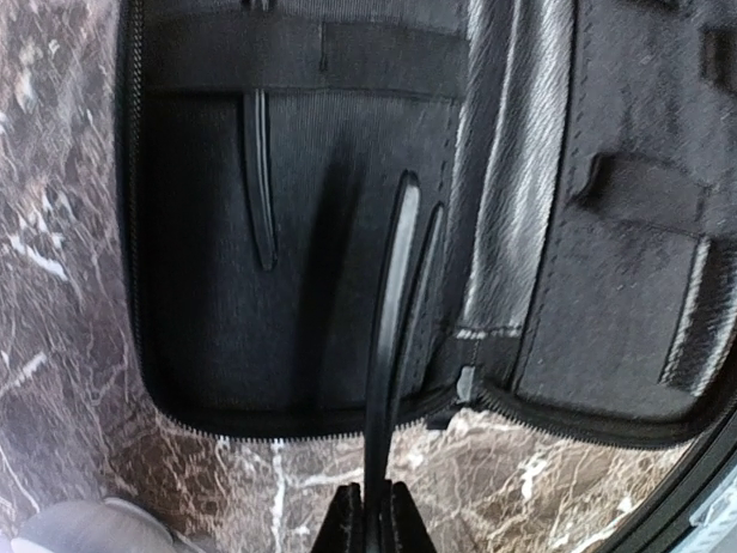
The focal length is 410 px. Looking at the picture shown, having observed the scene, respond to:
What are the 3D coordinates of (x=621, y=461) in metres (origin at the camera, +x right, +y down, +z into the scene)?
(0.119, 0.086, 0.154)

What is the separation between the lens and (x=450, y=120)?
0.323ft

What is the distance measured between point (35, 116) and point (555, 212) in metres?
0.188

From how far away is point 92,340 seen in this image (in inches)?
5.85

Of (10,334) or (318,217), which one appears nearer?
(318,217)

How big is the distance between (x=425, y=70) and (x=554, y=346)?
0.093 metres

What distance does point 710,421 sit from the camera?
0.356 ft

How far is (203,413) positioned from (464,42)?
0.427 feet

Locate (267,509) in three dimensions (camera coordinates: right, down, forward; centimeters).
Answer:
(-5.0, 11.6, 17.8)

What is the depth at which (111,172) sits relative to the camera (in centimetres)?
12.1

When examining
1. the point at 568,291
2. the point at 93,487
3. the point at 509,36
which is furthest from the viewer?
the point at 93,487

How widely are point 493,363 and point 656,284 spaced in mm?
62

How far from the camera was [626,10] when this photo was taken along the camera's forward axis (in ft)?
0.277

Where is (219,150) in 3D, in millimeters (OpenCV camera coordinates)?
(-38, -32, 97)

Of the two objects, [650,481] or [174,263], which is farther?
[650,481]

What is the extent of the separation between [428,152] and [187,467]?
17.7 cm

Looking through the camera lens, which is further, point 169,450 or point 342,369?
point 169,450

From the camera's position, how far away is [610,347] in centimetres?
12.1

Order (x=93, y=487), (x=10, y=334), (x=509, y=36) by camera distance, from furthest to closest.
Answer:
(x=93, y=487), (x=10, y=334), (x=509, y=36)

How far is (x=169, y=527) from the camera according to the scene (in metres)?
0.197

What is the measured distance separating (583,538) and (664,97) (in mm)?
220

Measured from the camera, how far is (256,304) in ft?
0.365

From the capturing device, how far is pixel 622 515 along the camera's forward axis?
16.9 centimetres
